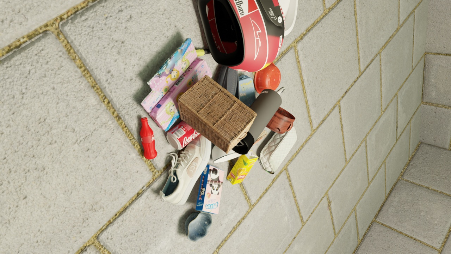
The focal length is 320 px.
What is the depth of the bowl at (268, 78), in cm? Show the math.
Endpoints: (272, 62), (272, 89)
Physical size ≈ 10.0 cm
Size in pixels = 89 - 62 = 27 px
Distance from the camera = focal length × physical size / size in pixels = 320 × 10.0 / 27 = 118.5 cm
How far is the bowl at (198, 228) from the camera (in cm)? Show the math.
Endpoints: (196, 211), (196, 241)
Physical size ≈ 10.1 cm
Size in pixels = 241 - 211 = 30 px
Distance from the camera = focal length × physical size / size in pixels = 320 × 10.1 / 30 = 107.7 cm
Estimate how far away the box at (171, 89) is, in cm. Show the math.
Endpoints: (196, 50), (145, 110)
Physical size ≈ 22.0 cm
Size in pixels = √((196 - 145)² + (110 - 50)²) = 79 px
Distance from the camera = focal length × physical size / size in pixels = 320 × 22.0 / 79 = 89.1 cm
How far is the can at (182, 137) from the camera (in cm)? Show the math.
Endpoints: (170, 144), (191, 126)
Physical size ≈ 8.2 cm
Size in pixels = √((191 - 170)² + (144 - 126)²) = 28 px
Distance from the camera = focal length × physical size / size in pixels = 320 × 8.2 / 28 = 93.7 cm
